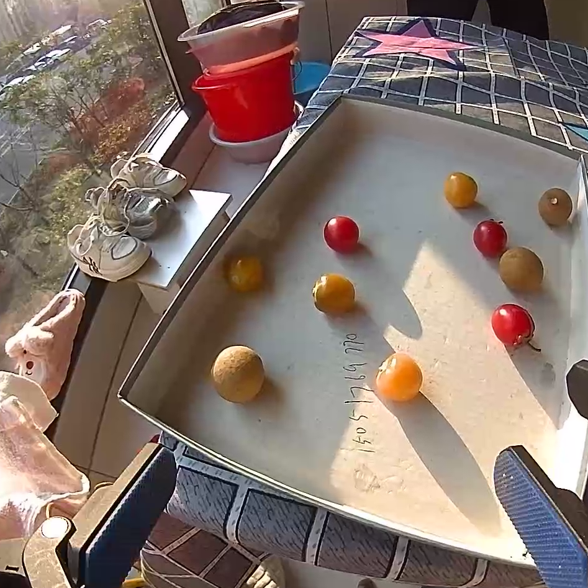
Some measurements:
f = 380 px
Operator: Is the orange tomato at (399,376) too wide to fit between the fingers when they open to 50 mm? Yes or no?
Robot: No.
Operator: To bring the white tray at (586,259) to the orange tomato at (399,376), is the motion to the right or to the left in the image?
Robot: Left.
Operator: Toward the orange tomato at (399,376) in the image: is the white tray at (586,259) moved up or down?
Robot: Down.
